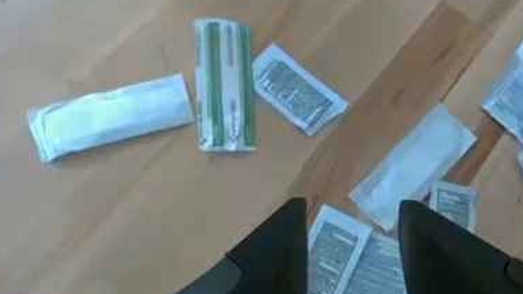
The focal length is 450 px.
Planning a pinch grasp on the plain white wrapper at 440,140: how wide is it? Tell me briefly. Just about 3.3cm.
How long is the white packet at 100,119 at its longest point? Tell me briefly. Looks like 8.9cm.
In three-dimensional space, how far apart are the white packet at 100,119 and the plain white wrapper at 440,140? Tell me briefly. About 20.9cm, straight-line.
